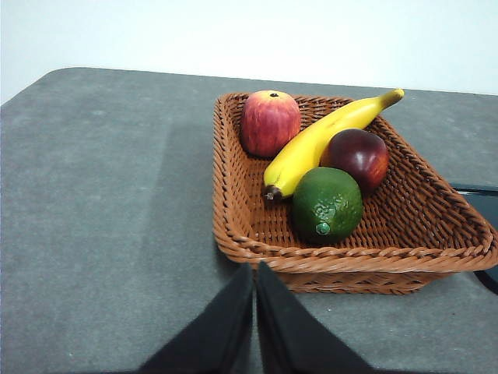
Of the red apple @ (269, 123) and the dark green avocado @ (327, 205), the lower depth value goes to the dark green avocado.
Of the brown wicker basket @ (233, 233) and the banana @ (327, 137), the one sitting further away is the banana.
